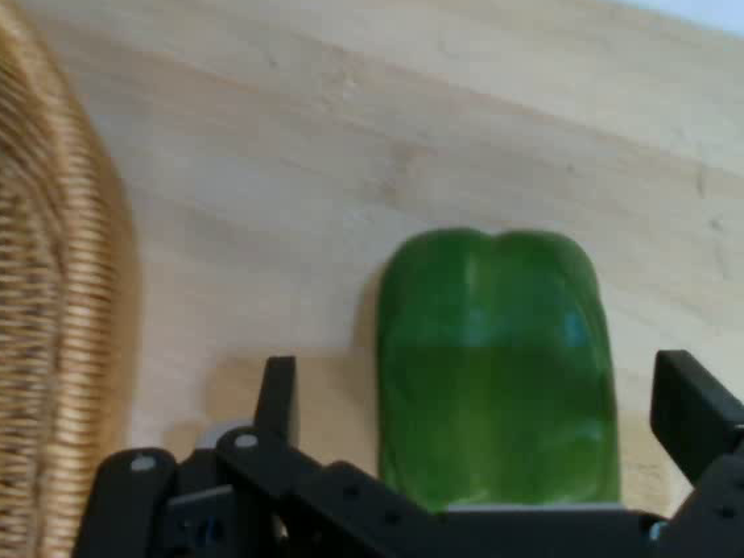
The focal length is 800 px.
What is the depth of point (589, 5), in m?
0.272
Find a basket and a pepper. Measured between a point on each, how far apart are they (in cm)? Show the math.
Basket: pixel (7, 314), depth ≈ 28.0 cm
Pepper: pixel (496, 385), depth ≈ 18.7 cm
Gap across the image ≈ 15.1 cm
Depth gap = 28.0 - 18.7 = 9.3 cm
Distance = √(gap across the image² + depth gap²) = √(15.1² + 9.3²) = 17.7 cm
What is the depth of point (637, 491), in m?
0.240
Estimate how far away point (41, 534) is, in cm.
25.7
